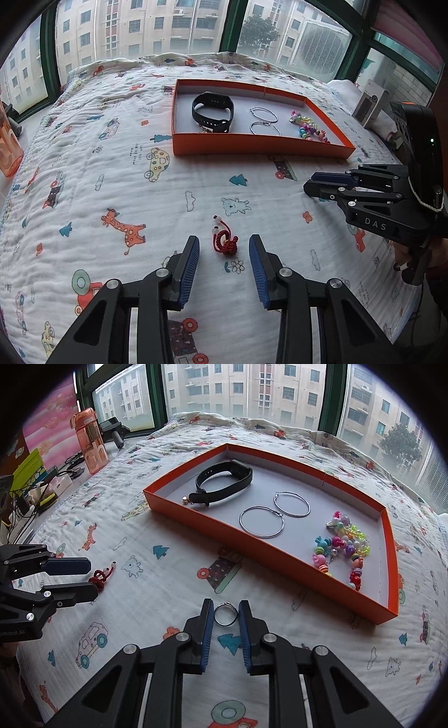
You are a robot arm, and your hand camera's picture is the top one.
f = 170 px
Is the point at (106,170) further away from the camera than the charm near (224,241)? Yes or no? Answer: Yes.
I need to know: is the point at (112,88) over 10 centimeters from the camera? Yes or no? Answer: Yes.
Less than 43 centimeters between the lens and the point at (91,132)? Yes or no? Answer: Yes.
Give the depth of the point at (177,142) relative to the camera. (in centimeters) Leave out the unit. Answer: 17.2
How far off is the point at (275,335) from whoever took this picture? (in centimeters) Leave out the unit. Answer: 9.6
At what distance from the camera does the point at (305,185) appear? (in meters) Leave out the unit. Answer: 0.181
